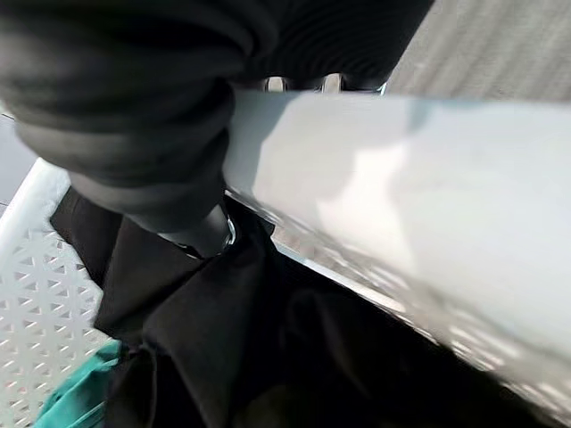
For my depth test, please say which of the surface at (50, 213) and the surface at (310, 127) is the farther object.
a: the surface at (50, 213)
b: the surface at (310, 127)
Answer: a
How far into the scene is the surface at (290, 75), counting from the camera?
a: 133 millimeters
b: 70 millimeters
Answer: b
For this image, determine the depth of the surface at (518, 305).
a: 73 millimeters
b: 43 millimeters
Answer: b
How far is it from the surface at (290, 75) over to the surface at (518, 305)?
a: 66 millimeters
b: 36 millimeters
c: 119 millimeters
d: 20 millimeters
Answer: a
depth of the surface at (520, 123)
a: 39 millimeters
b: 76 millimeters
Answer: a
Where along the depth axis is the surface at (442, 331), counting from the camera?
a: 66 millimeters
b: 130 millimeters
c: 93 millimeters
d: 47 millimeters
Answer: a
